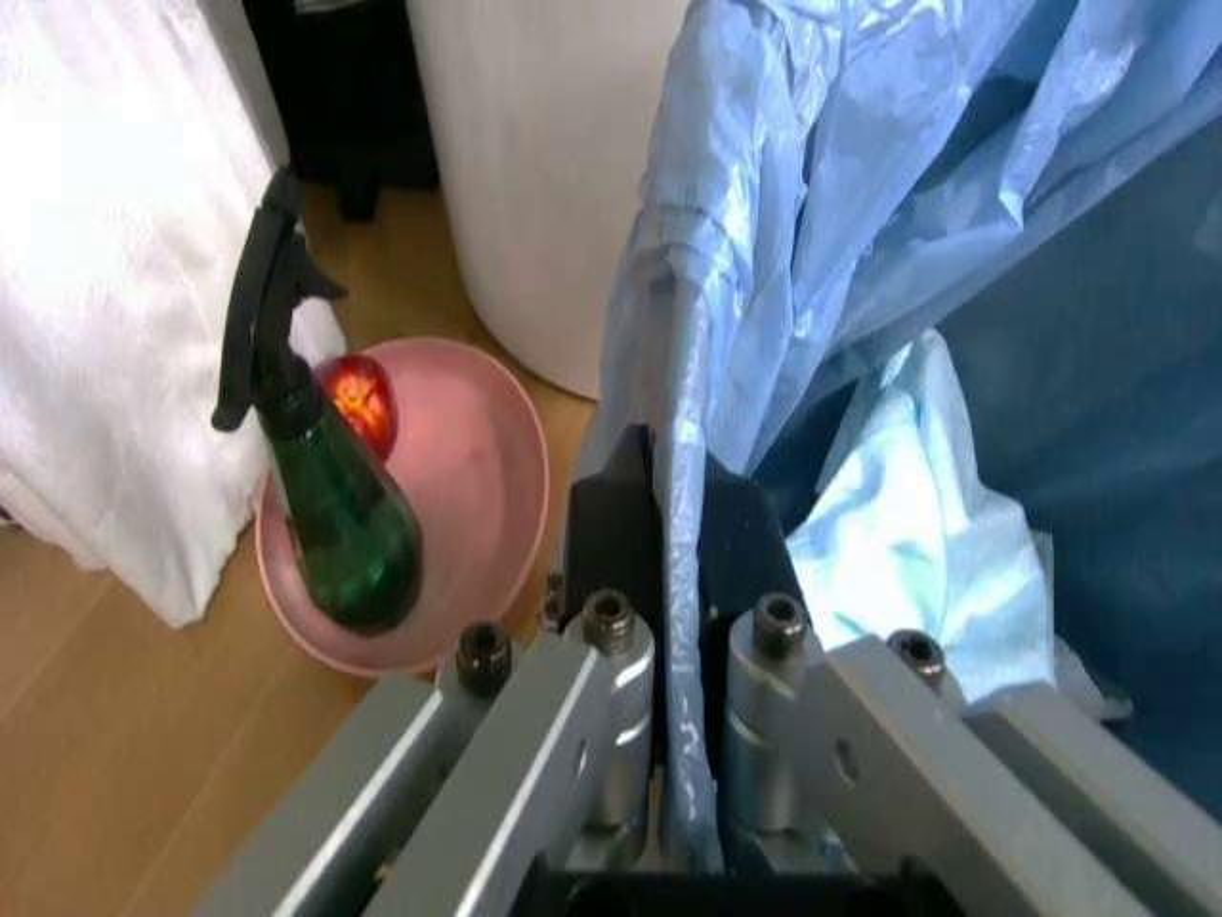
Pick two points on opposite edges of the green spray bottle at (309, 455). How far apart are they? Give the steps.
Physical span ≈ 22.7 cm
Edges: (244, 248), (366, 632)
Span in pixels = √((366 − 244)² + (632 − 248)²) = 403 px
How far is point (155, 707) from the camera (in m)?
0.45
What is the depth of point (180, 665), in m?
0.46
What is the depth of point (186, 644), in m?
0.47
